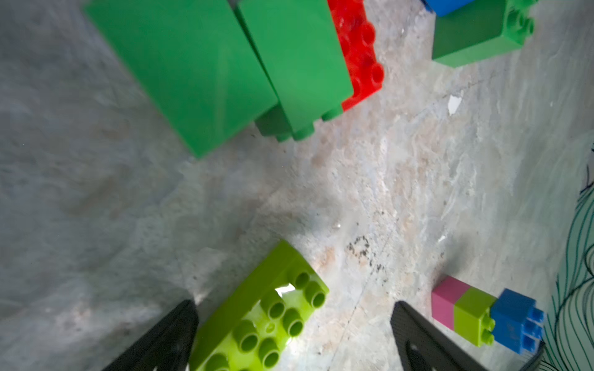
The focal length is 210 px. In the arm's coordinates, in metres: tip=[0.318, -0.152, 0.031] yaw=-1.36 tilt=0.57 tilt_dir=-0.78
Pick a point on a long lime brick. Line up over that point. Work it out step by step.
Long lime brick: pixel (266, 315)
Where the gripper would land: (289, 301)
Gap right in the image ≈ -0.012 m
Gap up in the image ≈ -0.002 m
Image right, in the arm's axes = (cos(yaw), sin(yaw)) = (cos(-1.36), sin(-1.36)) = (0.209, -0.978)
Image up, in the arm's axes = (-sin(yaw), cos(yaw)) = (0.978, 0.209)
Move = gap right × image right + gap up × image up = -0.012 × (0.209, -0.978) + (-0.002) × (0.978, 0.209) = (-0.004, 0.011) m
Target = tip + move = (0.318, -0.152) + (-0.004, 0.011) = (0.314, -0.141) m
Distance to move = √((-0.004)² + 0.011²) = 0.012 m
Lined up before moving (within 0.02 m)? 0.012 < 0.02, so yes
